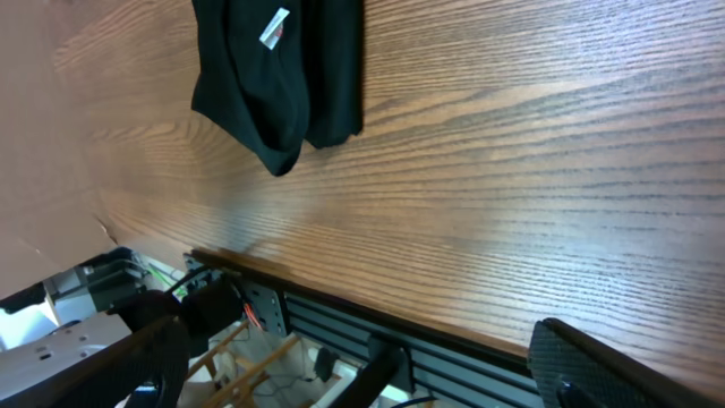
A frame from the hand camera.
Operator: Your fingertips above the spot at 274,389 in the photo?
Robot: yes
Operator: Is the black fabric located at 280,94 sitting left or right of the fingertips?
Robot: left
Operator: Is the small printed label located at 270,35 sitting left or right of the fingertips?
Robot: left
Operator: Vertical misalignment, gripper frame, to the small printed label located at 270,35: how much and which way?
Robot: 7.1 centimetres up
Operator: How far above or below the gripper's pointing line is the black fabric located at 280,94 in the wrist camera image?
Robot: 2.1 centimetres up
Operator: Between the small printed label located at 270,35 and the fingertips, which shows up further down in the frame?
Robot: the fingertips
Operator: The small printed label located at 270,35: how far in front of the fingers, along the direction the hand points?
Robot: ~28.3 centimetres
